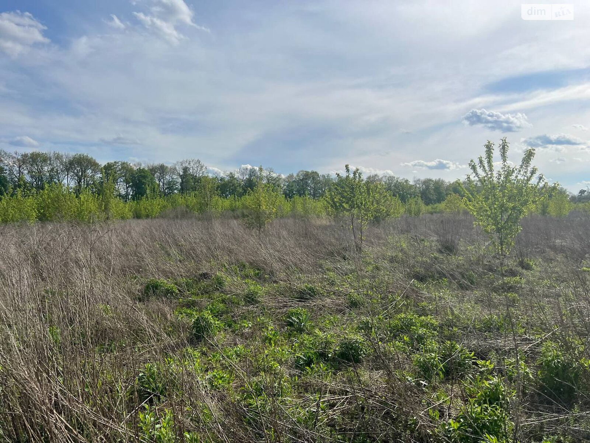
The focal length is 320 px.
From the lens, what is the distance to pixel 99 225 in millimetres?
9086

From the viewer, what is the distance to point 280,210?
81.5 feet

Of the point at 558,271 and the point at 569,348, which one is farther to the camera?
the point at 558,271

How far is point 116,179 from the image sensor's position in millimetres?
20062

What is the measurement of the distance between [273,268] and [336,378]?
16.8ft

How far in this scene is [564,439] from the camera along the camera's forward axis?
2551 millimetres

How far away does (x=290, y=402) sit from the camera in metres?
2.93

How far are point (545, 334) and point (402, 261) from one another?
17.4ft

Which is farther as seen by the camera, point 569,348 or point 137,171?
point 137,171

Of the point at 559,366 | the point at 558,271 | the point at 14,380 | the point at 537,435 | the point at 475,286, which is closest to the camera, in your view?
the point at 14,380

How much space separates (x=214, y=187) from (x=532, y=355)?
797 inches

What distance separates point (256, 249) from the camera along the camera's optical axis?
9.96m

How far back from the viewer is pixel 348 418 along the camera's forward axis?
2.80 meters

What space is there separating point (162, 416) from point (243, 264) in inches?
266

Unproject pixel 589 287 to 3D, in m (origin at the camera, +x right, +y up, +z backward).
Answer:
(4.40, -0.99, -4.81)

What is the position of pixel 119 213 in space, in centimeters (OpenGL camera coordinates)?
(-1209, 52, -2220)

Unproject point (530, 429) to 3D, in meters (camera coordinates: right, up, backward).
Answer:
(1.87, -1.65, -2.56)

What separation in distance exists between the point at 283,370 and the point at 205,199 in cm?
1894

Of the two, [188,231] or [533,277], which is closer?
[533,277]

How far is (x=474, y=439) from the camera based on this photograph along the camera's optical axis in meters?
2.30

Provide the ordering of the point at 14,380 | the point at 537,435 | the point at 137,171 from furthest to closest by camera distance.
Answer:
1. the point at 137,171
2. the point at 537,435
3. the point at 14,380

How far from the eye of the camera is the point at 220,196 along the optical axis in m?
36.8

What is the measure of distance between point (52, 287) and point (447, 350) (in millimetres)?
4261
